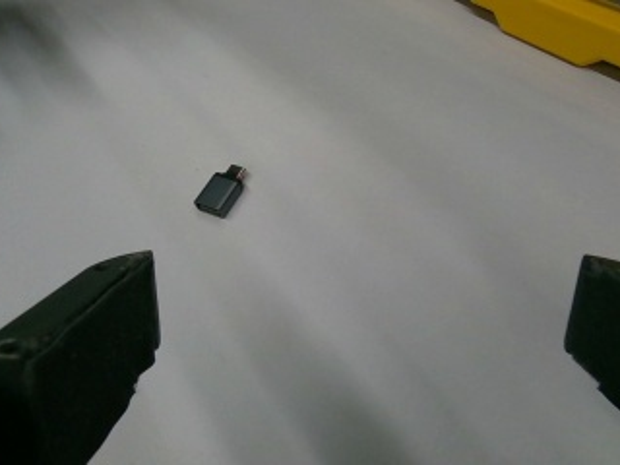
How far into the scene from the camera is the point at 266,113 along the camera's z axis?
22.2cm

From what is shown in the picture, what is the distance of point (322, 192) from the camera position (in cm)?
18.9

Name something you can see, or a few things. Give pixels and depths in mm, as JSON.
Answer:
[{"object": "adapter", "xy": [221, 192], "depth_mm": 186}]

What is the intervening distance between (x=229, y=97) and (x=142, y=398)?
157 millimetres

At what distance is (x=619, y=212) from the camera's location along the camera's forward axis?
0.548 ft

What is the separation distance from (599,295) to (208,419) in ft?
0.397

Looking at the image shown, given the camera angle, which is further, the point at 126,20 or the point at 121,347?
the point at 126,20

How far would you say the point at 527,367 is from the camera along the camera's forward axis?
0.139 metres

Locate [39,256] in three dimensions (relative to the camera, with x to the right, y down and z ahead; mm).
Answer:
(-120, 11, 188)

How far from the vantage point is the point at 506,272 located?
6.24 inches

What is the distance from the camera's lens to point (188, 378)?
5.93 inches

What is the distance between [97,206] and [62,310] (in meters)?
0.151

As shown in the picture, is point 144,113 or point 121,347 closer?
point 121,347

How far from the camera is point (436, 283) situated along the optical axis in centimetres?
15.9

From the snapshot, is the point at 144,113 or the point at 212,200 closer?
the point at 212,200

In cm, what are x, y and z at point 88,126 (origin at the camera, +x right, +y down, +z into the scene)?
(-12.2, -5.8, 23.2)

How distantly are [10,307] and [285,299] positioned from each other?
115 millimetres

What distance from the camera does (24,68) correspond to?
0.270 metres
